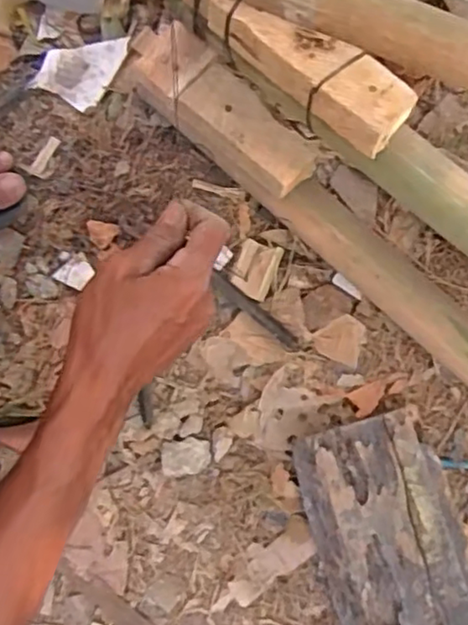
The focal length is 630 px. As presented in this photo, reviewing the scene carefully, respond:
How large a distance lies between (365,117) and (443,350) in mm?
245

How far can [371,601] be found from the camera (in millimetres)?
572

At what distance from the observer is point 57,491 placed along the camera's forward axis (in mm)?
390

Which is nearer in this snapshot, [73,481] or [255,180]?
[73,481]

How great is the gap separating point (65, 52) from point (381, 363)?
478mm

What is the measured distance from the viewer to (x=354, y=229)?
62.8 centimetres

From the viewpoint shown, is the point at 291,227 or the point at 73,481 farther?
the point at 291,227

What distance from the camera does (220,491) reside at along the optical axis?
632mm

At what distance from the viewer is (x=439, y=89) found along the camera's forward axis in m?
0.69

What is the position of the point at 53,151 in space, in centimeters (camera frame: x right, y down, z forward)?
(-19.2, -17.3, 68.2)

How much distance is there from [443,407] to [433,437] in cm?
3.2

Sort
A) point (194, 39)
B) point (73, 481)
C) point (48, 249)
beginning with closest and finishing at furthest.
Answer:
point (73, 481)
point (194, 39)
point (48, 249)

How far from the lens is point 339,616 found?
59.0cm

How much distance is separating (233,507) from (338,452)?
0.391 feet

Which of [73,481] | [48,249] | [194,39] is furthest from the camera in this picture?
[48,249]

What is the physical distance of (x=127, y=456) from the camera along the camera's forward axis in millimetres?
635

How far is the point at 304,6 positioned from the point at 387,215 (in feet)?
0.79

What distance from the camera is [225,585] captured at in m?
0.62

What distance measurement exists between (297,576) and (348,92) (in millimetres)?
449

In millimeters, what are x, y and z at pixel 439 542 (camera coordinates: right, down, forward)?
(189, 208, 577)

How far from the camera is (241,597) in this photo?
618mm

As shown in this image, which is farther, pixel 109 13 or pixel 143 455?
pixel 109 13

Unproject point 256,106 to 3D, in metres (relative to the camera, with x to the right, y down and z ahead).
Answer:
(0.022, -0.199, 0.604)
